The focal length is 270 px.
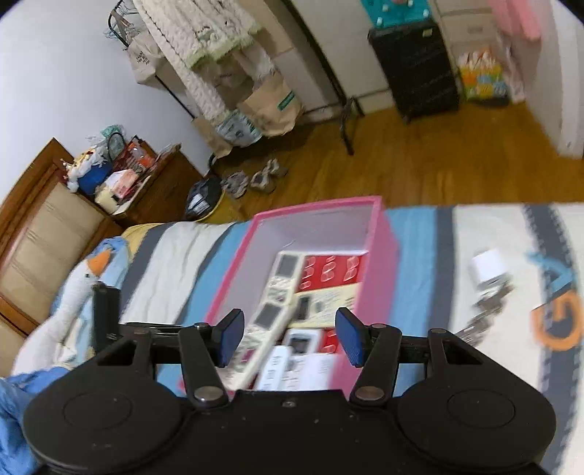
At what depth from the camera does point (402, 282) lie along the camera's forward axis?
33.8 cm

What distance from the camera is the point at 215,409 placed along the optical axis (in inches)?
2.04

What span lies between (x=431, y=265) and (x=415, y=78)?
45.80 inches

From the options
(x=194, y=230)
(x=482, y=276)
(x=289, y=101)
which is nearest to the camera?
(x=482, y=276)

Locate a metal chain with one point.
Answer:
(490, 303)

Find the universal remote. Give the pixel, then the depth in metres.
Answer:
[262,329], 0.360 metres

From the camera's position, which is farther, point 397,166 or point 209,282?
point 397,166

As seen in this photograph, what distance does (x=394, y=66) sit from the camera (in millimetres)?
991

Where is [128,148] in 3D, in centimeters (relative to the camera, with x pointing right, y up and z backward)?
(-78.7, 51.2, -108.8)

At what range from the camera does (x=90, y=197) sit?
1.031 metres

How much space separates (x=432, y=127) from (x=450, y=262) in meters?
1.136

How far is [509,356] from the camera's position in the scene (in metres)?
0.205

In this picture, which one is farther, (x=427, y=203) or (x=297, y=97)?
(x=297, y=97)

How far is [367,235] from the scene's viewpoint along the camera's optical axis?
0.370 m

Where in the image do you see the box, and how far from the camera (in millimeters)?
(379, 256), 285 millimeters

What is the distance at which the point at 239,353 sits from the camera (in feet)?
1.151

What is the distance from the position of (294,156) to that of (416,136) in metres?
0.723

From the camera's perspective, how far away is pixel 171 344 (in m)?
0.084

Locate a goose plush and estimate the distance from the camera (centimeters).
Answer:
(91,270), 79.0 centimeters

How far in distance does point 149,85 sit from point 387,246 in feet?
5.847

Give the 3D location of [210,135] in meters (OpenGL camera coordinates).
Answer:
(-0.511, 0.758, -1.576)
